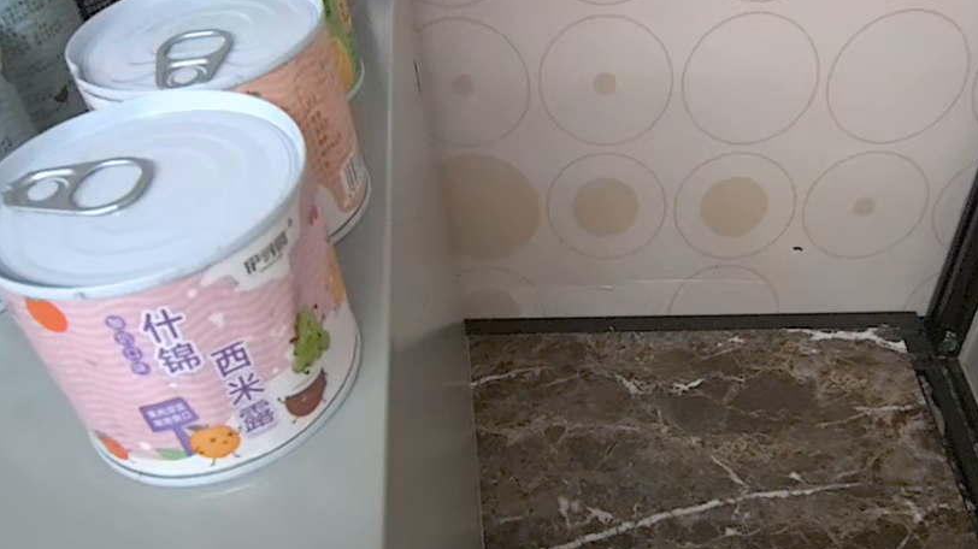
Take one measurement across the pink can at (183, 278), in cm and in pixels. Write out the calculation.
True span ≈ 9.5 cm
Edges: (92, 113), (279, 453)
Span in the image = √((279 − 92)² + (453 − 113)²) = 388 px
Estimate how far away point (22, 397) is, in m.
0.226
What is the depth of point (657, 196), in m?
0.695
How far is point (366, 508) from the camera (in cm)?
19.8
